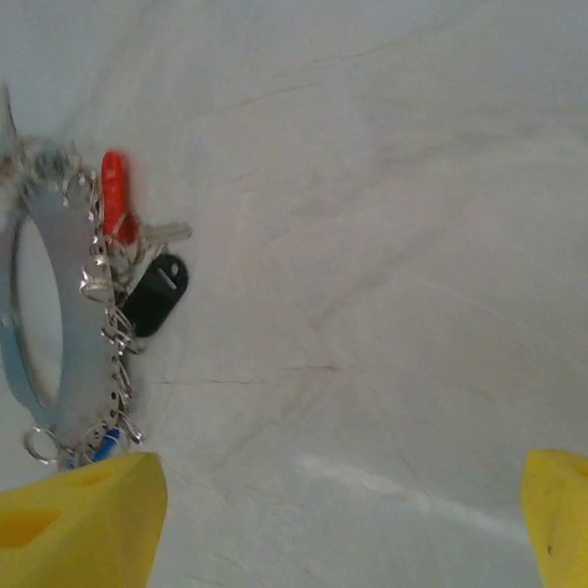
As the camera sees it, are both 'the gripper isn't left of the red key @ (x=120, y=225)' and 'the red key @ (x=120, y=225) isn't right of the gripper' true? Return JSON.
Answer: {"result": "yes"}
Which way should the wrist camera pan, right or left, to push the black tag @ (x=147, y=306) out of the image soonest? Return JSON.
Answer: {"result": "right"}
